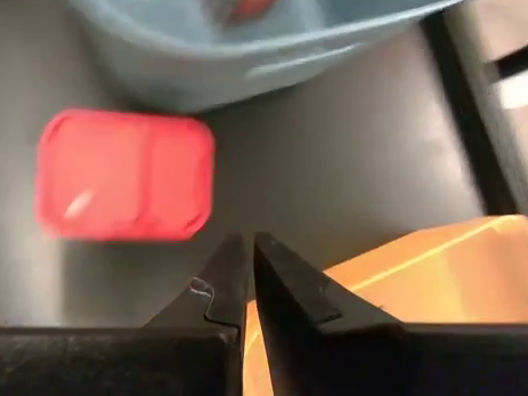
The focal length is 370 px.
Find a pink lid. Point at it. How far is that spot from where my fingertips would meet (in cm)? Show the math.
Where the fingertips would meet: at (258, 249), depth ≈ 10.9 cm
Pink lid: at (127, 175), depth ≈ 14.2 cm
Ahead = object depth - fingertip depth = 14.2 - 10.9 = 3.3 cm
Right of the fingertips ≈ -4.7 cm
Down from the fingertips ≈ -2.3 cm
Total distance = sqrt(ahead^2 + right^2 + down^2) = sqrt(3.3^2 + (-4.7)^2 + (-2.3)^2) = 6.2 cm
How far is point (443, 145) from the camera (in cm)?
28.4
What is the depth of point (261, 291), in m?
0.091
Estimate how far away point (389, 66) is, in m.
0.281
